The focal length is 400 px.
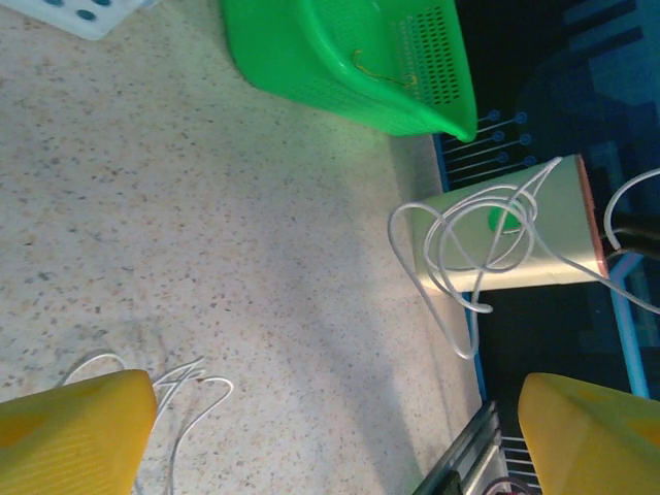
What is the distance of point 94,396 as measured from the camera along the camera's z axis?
0.076m

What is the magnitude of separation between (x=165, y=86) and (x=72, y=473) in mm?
247

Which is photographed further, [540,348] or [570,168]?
[540,348]

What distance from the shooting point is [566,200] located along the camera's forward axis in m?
0.423

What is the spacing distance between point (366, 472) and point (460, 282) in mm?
255

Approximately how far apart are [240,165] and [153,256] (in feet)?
0.338

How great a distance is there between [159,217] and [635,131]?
644 mm

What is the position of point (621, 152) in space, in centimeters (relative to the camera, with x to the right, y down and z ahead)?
(42.1, -13.7, 57.4)

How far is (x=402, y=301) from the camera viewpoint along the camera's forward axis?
18.76 inches

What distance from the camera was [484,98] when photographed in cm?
68.2

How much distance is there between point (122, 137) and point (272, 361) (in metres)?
0.177

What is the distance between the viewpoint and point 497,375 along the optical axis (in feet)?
2.217

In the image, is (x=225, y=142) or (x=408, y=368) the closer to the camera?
(x=225, y=142)

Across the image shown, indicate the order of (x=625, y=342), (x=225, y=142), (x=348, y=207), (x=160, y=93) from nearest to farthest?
(x=160, y=93)
(x=225, y=142)
(x=348, y=207)
(x=625, y=342)

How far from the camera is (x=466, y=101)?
518 millimetres

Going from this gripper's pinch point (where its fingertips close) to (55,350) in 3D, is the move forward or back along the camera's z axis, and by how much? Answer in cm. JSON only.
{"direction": "forward", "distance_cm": 9.1}

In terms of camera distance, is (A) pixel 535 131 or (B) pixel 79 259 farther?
(A) pixel 535 131

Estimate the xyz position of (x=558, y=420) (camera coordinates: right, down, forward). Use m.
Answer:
(0.045, 0.034, 0.078)

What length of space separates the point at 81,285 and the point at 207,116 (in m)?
0.146

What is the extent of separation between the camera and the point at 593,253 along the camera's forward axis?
1.325 feet

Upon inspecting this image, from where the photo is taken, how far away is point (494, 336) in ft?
2.222

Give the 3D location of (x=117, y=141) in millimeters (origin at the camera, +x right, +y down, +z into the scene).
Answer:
(-121, -60, 226)

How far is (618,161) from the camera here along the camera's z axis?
0.576 metres

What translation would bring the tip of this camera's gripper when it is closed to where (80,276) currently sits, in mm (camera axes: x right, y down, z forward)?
(-126, -19, 106)

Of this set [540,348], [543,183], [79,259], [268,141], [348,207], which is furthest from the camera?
[540,348]

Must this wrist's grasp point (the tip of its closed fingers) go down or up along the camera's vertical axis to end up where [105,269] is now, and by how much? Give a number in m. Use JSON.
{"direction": "up", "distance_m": 0.022}

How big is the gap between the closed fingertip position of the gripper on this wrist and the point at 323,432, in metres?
0.257
